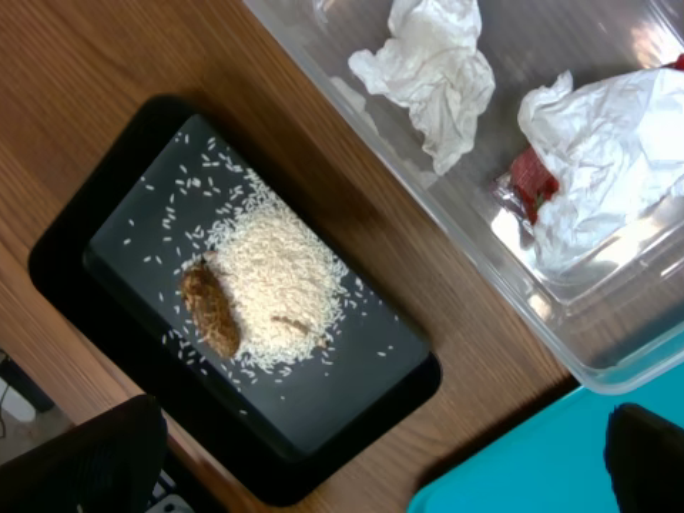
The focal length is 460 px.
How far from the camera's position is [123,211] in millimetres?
372

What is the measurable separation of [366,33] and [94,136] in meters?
0.218

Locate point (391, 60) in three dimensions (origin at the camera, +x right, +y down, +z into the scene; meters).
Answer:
(0.030, -0.119, 0.278)

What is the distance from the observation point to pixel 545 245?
259 mm

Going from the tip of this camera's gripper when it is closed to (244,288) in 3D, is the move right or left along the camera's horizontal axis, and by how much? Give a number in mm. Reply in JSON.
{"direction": "left", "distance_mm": 82}

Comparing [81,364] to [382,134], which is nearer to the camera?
[382,134]

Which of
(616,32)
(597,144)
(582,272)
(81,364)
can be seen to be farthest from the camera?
(81,364)

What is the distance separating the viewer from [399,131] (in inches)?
11.94

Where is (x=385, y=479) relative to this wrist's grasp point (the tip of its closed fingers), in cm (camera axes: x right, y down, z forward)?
(2.8, 15.1, 28.5)

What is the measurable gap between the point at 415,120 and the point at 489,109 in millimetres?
52

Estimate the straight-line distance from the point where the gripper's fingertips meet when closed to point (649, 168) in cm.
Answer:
23.2

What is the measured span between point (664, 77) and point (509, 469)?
0.959 feet

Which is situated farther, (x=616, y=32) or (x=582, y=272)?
(x=582, y=272)

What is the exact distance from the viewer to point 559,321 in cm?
31.6

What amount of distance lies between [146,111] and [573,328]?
1.078 ft

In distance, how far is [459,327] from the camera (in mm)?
336

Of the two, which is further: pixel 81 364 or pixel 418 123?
pixel 81 364

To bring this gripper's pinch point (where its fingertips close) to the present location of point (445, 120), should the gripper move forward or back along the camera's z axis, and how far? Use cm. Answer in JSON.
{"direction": "forward", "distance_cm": 18.7}

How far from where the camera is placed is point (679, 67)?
0.766 ft

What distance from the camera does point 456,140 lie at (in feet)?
0.930

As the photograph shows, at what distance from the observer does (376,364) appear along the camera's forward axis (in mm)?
356

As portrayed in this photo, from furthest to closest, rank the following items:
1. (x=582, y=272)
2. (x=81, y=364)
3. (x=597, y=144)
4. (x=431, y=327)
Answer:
(x=81, y=364)
(x=431, y=327)
(x=582, y=272)
(x=597, y=144)

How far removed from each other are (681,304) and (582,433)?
0.392 feet

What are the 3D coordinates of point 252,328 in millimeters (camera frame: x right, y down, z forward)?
(-68, 56, 368)

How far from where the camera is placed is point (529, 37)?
0.280 meters

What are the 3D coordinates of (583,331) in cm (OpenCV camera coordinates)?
(17.3, 5.4, 31.5)

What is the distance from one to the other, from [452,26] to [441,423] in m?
0.283
